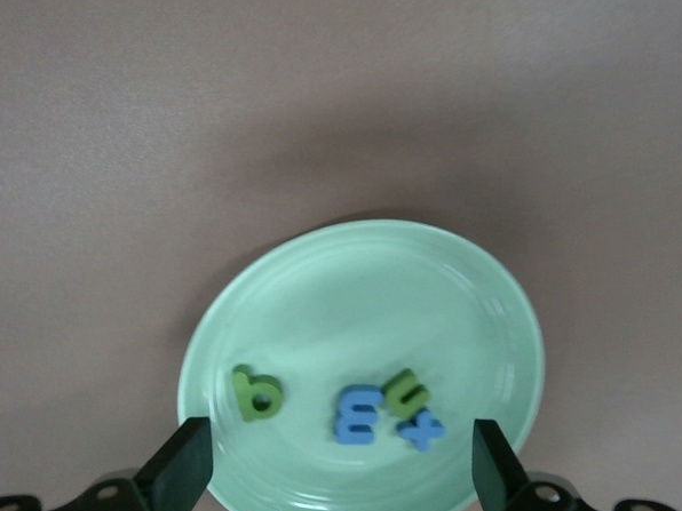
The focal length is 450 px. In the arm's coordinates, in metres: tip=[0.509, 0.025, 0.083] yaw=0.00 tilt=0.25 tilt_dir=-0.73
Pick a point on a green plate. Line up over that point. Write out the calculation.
Green plate: at (366, 341)
Where the gripper would land: (321, 347)
Offset right in the picture ~ 0.026 m
Offset up in the picture ~ 0.001 m
Picture right, in the arm's axes = (cos(yaw), sin(yaw)) = (cos(0.00), sin(0.00)) = (1.000, 0.000)
Picture up, in the arm's axes = (-sin(yaw), cos(yaw)) = (0.000, 1.000)
Move = offset right * picture right + offset up * picture up = 0.026 * (1.000, 0.000) + 0.001 * (0.000, 1.000) = (0.026, 0.001) m
New position = tip + move = (0.509, 0.025) + (0.026, 0.001) = (0.535, 0.026) m
Distance to move = sqrt(0.026**2 + 0.001**2) = 0.026 m
Lined up before the move (within 0.02 m)? 0.026 >= 0.02, so no
